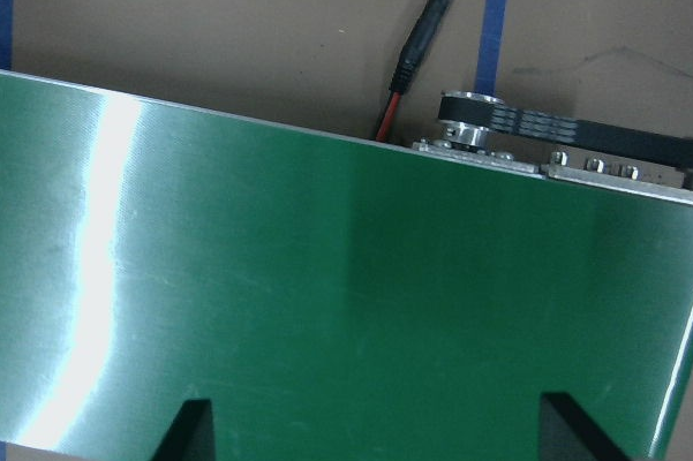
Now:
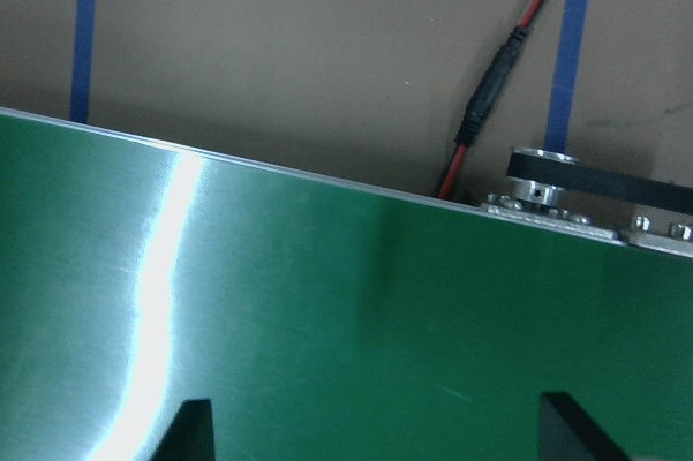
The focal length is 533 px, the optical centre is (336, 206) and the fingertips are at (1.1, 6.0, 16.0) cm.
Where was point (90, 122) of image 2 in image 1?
[13, 70]
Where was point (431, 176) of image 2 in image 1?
[368, 124]
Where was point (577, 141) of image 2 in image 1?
[504, 87]
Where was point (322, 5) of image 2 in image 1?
out of view
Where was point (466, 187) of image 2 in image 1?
[400, 133]
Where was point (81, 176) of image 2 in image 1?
out of view
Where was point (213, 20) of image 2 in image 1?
out of view
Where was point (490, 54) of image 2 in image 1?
[422, 2]
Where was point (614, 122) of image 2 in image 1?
[538, 69]
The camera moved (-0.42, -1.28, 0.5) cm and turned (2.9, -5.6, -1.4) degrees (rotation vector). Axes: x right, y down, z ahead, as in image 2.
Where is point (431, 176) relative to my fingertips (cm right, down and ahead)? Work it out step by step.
In image 1: (368, 124)
Lens distortion: small
Without the rotation = (368, 124) rotated by (-2.9, 5.6, 1.4) degrees = (422, 152)
Disparity in y = 152 - 176 = -24 px
Pixels from centre = 152 - 206 = -54 px
Depth = (focal length · move down - pixels from centre · move ahead) / disparity = (533 · (-1.28) - (-54) · 0.5) / (-24) = (-682.24 - (-27)) / (-24) = -655.24 / (-24) = 27.3 cm
Right of the camera = (x - centre x) · depth / focal length = (431 - 336) · 27.3 / 533 = 4.9 cm
Down from the camera = (y - centre y) · depth / focal length = (176 - 206) · 27.3 / 533 = -1.5 cm
From the fingertips = (right, down, depth) - fingertips = (4.9, -1.5, 27.3) - (1.1, 6.0, 16.0) = (3.8, -7.5, 11.3) cm
If I closed now, would that point be between the fingertips? no
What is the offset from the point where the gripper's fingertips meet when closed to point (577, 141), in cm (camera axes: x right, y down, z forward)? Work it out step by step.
In image 1: (504, 87)
Lens distortion: small
Without the rotation = (504, 87) rotated by (-2.9, 5.6, 1.4) degrees = (564, 116)
Disparity in y = 116 - 141 = -25 px
Pixels from centre = 116 - 206 = -90 px
Depth = (focal length · move down - pixels from centre · move ahead) / disparity = (533 · (-1.28) - (-90) · 0.5) / (-25) = (-682.24 - (-45)) / (-25) = -637.24 / (-25) = 25.5 cm
Right of the camera = (x - centre x) · depth / focal length = (577 - 336) · 25.5 / 533 = 11.5 cm
Down from the camera = (y - centre y) · depth / focal length = (141 - 206) · 25.5 / 533 = -3.1 cm
From the fingertips = (right, down, depth) - fingertips = (11.5, -3.1, 25.5) - (1.1, 6.0, 16.0) = (10.4, -9.1, 9.5) cm
If I closed now, would that point be between the fingertips? no
